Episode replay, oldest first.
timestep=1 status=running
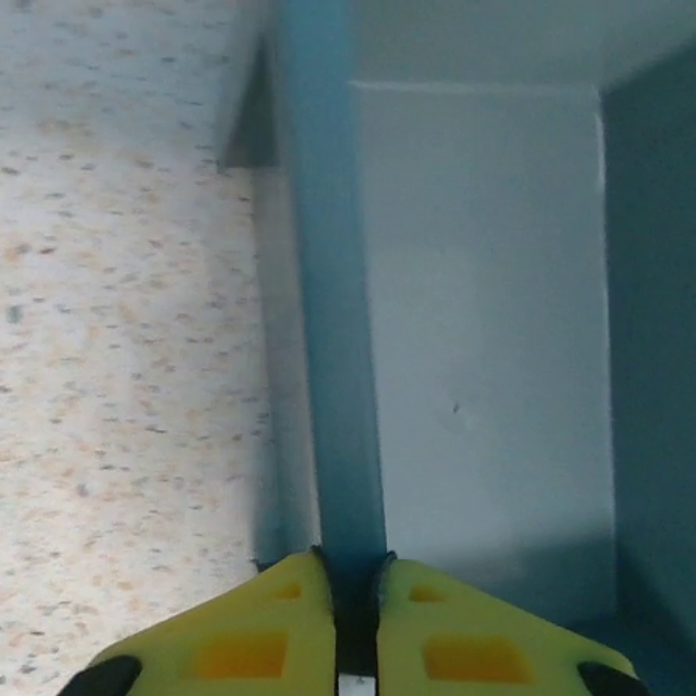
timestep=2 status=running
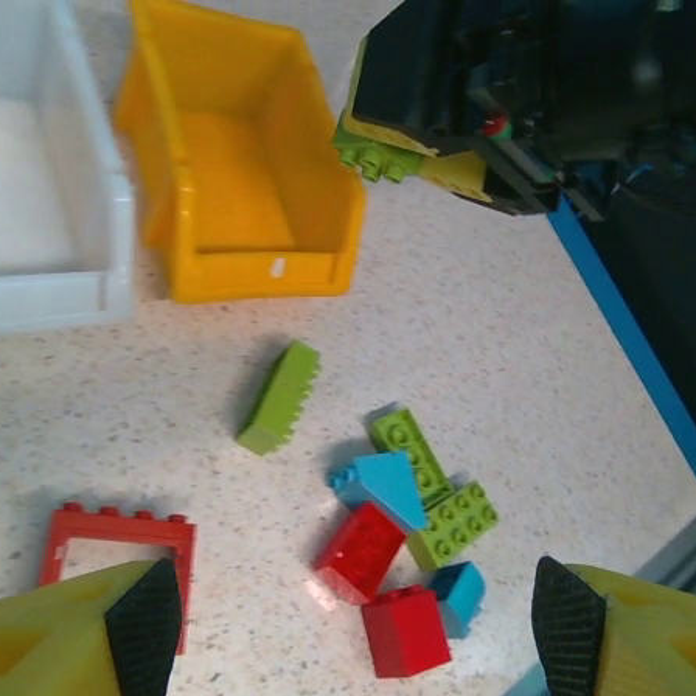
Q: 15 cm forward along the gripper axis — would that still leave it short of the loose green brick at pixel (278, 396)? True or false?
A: true
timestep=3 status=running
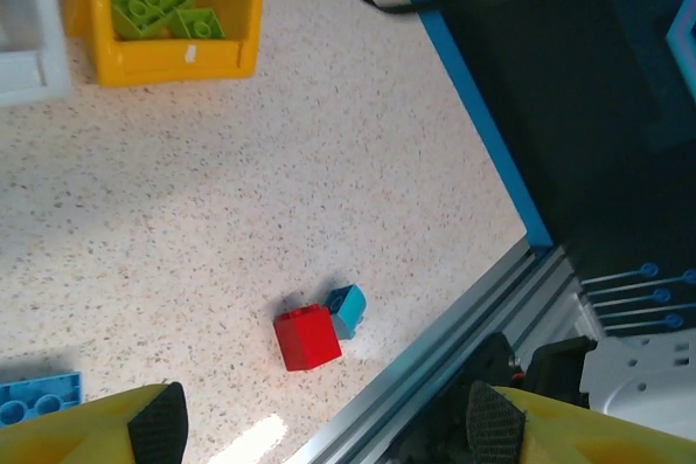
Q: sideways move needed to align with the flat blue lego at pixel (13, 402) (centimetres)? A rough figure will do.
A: left by 16
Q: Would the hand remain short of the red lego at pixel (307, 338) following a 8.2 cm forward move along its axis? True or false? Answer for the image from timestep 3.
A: true
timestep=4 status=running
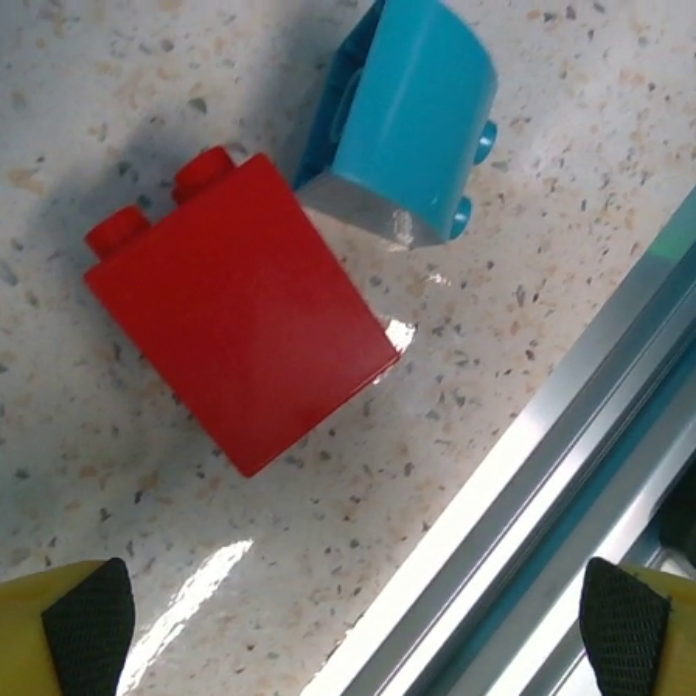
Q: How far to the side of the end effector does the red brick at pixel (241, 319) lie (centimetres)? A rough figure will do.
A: left by 2
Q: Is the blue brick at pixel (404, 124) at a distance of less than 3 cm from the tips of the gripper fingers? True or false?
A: false
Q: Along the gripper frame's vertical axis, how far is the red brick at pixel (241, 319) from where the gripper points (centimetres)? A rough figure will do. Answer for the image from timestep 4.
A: up by 4
